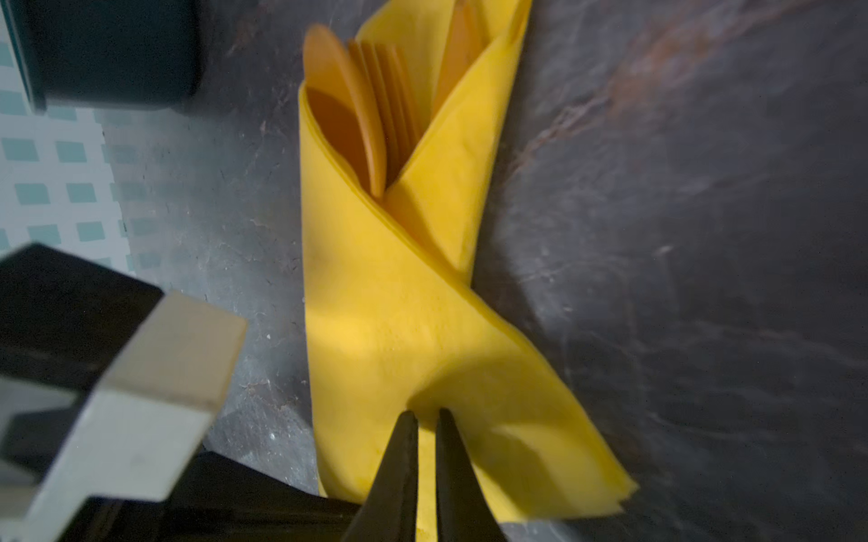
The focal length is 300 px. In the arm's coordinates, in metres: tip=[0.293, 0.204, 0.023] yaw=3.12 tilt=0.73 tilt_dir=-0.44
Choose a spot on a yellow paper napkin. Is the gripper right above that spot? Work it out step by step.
Yellow paper napkin: pixel (408, 343)
Spot straight below the gripper: (424, 430)
Gap right in the image ~ -0.004 m
Gap up in the image ~ 0.027 m
Image right, in the arm's axes = (cos(yaw), sin(yaw)) = (cos(3.12), sin(3.12)) = (-1.000, 0.022)
Image up, in the arm's axes = (-sin(yaw), cos(yaw)) = (-0.022, -1.000)
Move = gap right * image right + gap up * image up = -0.004 * (-1.000, 0.022) + 0.027 * (-0.022, -1.000) = (0.003, -0.027) m
New position = tip + move = (0.293, 0.204) + (0.003, -0.027) = (0.296, 0.177) m
Length of the move = sqrt(0.003**2 + (-0.027)**2) = 0.027 m
Lined up (within 0.02 m)? 0.027 >= 0.02, so no
